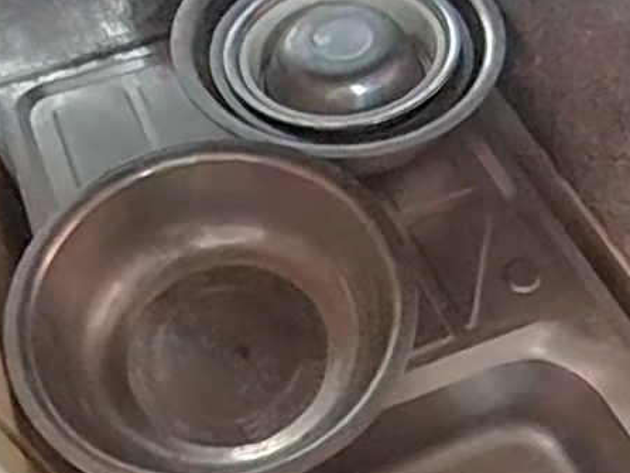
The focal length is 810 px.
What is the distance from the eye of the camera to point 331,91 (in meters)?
0.850

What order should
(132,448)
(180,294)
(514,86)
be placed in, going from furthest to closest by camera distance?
(514,86), (180,294), (132,448)

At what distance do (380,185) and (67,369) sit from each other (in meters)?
0.388

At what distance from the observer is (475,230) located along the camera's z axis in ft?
2.798

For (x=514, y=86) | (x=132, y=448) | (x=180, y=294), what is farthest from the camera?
(x=514, y=86)

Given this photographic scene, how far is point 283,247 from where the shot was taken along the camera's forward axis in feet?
2.580

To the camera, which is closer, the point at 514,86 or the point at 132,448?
the point at 132,448

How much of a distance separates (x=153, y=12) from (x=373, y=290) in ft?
1.556

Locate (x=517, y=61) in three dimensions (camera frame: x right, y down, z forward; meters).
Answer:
(0.227, -0.192, 0.917)

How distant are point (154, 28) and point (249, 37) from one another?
18.2 cm

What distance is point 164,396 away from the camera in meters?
0.754

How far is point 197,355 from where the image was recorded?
78.2 cm

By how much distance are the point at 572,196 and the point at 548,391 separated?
209mm

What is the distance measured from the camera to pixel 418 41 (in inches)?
35.75

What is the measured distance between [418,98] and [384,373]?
1.027ft

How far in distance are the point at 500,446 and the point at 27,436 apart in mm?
482

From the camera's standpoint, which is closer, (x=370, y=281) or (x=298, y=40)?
(x=370, y=281)

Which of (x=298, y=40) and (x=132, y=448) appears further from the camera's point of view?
(x=298, y=40)

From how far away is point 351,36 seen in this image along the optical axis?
879 mm

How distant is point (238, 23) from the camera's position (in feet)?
2.930

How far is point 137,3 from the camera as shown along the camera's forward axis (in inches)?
38.97

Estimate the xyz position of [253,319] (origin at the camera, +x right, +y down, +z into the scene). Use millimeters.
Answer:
(-60, 84, 797)

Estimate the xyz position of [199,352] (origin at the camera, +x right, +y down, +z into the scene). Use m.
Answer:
(-0.111, 0.114, 0.785)
